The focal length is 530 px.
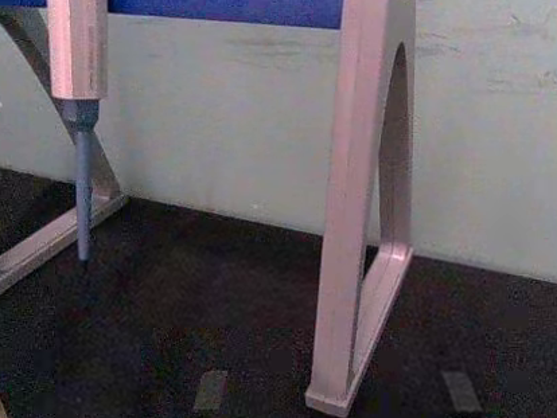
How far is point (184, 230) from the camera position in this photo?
479 millimetres

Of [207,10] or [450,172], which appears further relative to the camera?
[450,172]

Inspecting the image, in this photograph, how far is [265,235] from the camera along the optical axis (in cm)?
46.6

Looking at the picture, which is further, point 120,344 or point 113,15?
point 113,15

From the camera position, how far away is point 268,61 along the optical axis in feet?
1.353

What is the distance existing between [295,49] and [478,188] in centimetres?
17.2

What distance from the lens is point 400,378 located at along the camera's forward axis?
0.321 m

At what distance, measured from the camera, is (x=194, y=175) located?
1.635 feet

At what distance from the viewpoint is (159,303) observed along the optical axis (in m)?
0.395

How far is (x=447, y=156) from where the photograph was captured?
385mm

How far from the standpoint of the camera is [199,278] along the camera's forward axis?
0.417m

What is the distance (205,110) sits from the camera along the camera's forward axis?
0.459 metres

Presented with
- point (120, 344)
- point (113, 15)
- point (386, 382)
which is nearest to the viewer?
point (386, 382)

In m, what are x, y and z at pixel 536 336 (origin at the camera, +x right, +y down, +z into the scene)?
(0.174, 0.086, 0.345)

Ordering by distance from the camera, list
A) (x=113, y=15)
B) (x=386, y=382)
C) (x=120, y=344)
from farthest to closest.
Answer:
1. (x=113, y=15)
2. (x=120, y=344)
3. (x=386, y=382)

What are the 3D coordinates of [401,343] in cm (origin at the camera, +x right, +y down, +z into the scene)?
(8.2, 9.0, 34.6)

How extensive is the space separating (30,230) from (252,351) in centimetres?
26.5

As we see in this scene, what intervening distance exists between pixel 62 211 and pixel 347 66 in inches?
14.64

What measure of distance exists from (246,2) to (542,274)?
0.300m

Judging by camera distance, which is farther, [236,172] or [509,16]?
[236,172]

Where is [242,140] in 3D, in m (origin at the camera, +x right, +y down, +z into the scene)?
(-0.030, -0.059, 0.458)

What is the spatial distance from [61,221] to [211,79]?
0.601 ft

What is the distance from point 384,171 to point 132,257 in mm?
222
